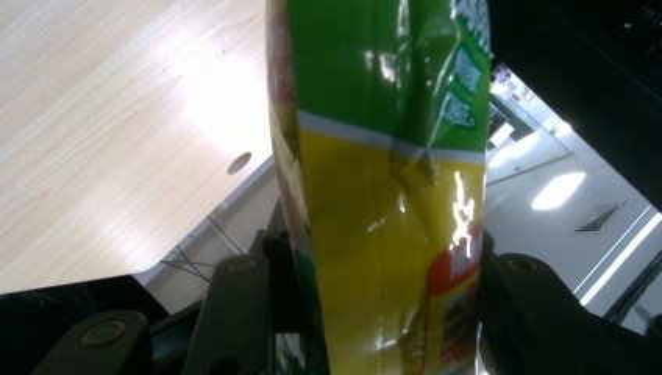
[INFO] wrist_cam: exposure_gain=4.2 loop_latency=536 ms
Input: The bag located at 383,194 — depth in mm? Answer in a sentence.
Output: The depth is 60 mm.
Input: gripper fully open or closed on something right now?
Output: It's closed on something, with a finger on each side of it.
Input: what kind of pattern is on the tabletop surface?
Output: light wood grain
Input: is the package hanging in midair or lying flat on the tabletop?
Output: It's held up in midair, not lying on the tabletop.
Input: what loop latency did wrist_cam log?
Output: 536 ms
